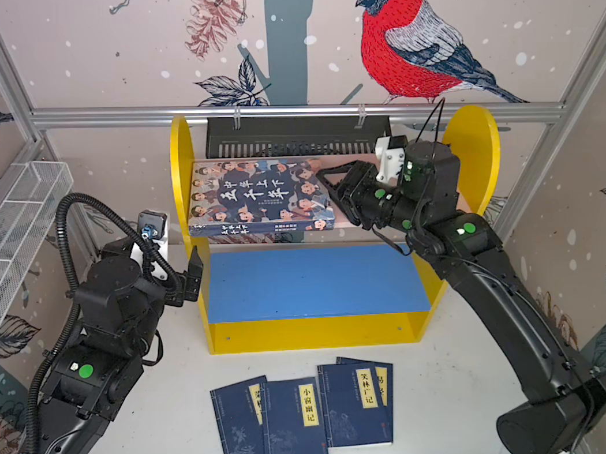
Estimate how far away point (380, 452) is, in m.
0.849
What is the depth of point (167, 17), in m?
0.818
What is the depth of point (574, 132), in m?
0.948
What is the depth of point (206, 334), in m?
0.948
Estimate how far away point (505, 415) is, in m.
0.519
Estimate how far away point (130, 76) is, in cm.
90.4
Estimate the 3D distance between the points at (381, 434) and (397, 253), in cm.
41.8
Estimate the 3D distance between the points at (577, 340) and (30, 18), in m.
1.308
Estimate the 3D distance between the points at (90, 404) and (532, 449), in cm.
49.9
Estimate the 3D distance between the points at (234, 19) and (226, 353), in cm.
70.6
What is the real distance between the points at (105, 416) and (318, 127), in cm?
75.6
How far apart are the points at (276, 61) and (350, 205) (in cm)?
45.0
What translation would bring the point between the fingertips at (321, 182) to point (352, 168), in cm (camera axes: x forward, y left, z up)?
-7.6, -3.9, 0.3
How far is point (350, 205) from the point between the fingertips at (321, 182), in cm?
10.0
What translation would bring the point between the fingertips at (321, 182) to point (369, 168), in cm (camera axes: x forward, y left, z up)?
-9.6, -5.9, -0.3
